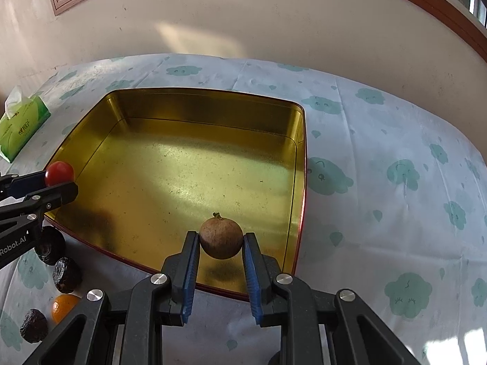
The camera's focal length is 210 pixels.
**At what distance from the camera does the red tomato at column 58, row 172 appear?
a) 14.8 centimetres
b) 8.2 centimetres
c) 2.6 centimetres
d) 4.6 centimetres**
a)

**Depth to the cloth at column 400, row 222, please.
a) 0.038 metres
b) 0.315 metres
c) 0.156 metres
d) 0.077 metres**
c)

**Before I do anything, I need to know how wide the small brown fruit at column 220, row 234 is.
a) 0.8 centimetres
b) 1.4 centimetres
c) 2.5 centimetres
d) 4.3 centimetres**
c)

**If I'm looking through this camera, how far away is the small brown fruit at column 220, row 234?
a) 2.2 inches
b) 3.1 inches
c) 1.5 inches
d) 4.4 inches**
d)

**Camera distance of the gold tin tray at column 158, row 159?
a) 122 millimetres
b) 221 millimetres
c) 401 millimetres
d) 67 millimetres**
b)

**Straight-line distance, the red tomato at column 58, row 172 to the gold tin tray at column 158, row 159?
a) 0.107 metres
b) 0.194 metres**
a)

